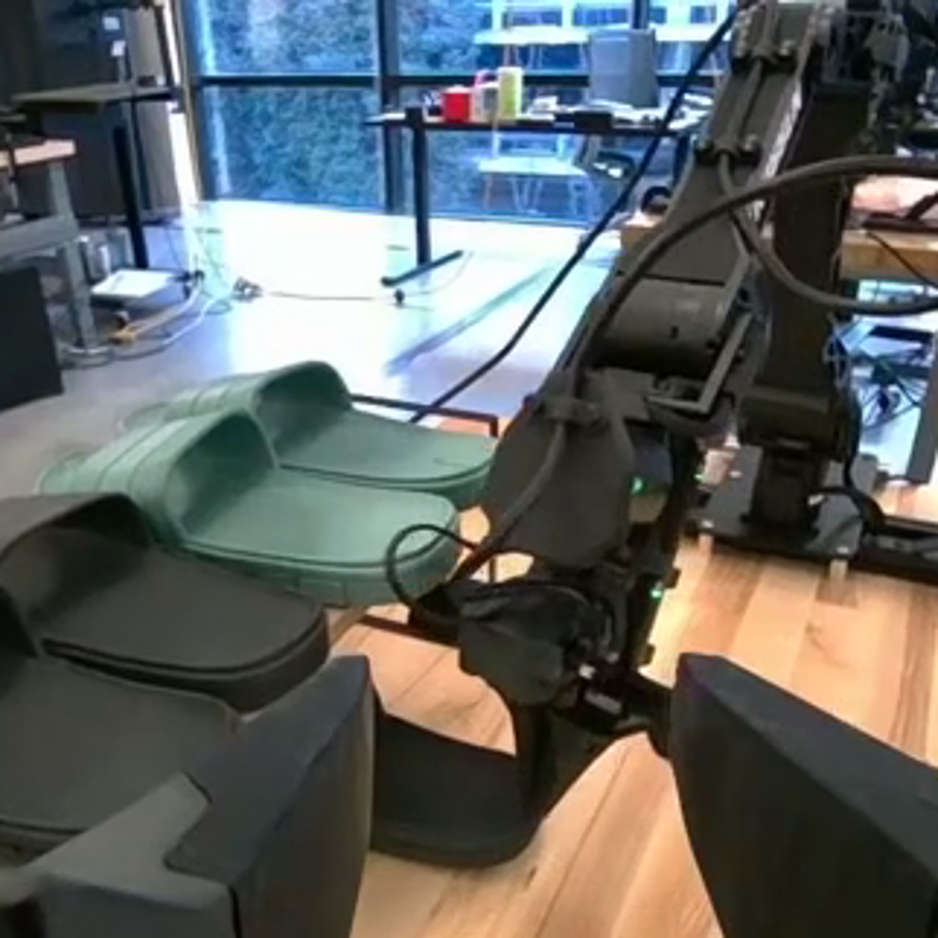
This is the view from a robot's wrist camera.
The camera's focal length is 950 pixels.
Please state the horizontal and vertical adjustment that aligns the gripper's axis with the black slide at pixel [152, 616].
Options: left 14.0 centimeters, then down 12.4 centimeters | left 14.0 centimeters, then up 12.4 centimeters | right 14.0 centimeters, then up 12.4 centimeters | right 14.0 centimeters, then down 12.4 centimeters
left 14.0 centimeters, then down 12.4 centimeters
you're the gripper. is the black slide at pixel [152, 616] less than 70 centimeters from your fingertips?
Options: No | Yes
Yes
